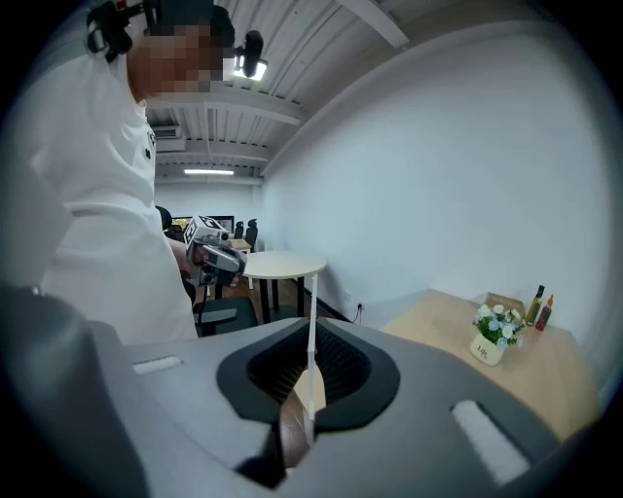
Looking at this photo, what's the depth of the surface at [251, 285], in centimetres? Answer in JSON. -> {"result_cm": 249.4}
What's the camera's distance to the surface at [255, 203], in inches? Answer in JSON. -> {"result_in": 186.7}
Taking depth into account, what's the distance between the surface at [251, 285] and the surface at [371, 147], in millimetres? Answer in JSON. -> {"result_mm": 2660}
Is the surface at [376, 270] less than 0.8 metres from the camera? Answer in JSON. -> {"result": false}
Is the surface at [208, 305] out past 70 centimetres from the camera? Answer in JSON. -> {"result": true}
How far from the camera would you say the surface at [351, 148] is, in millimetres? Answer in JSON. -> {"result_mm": 1299}
